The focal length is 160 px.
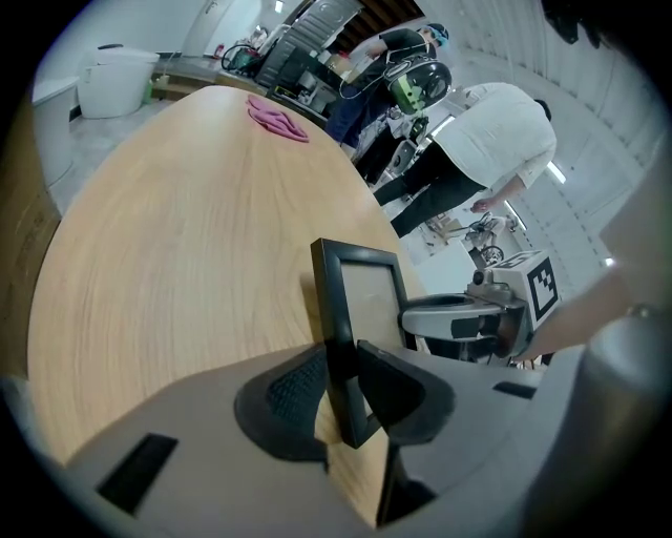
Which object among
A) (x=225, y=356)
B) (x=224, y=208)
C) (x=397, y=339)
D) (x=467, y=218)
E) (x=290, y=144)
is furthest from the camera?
(x=467, y=218)

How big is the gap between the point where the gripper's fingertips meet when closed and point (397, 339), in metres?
0.061

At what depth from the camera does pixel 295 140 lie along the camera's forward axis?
0.302 m

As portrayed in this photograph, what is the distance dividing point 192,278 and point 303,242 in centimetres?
10.7

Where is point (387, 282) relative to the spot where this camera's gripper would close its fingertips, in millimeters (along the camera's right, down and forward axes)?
(41, -38, 45)

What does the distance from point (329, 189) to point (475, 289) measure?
27.2 centimetres

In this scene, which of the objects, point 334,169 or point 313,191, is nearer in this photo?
point 313,191

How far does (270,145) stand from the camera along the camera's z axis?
22.2 cm

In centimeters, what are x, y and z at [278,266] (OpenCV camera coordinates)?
(-5.2, -0.1, 13.0)

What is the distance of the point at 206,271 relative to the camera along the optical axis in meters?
0.089

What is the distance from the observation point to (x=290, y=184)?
0.201 m

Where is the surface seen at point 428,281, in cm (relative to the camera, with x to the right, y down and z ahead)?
(51.1, 8.1, 83.5)

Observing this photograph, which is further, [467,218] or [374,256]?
[467,218]

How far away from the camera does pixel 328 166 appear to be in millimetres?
328

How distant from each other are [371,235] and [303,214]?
13.6cm

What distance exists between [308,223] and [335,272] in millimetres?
97

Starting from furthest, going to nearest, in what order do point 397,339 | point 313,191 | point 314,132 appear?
point 314,132 > point 313,191 > point 397,339

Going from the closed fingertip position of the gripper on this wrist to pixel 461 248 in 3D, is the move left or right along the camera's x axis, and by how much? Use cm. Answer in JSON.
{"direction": "right", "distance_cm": 64.6}

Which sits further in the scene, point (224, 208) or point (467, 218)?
point (467, 218)

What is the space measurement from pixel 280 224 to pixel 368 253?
93mm

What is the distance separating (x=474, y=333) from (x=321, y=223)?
0.207 metres

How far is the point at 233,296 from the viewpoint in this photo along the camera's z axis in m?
0.095

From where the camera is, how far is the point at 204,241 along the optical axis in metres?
0.097

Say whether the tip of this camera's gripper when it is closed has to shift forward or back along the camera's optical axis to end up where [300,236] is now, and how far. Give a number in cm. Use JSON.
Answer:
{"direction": "forward", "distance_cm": 5.5}

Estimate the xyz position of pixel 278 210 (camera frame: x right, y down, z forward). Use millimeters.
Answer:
(-66, -62, 162)

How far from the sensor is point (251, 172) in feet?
0.532

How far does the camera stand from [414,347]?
0.491 ft
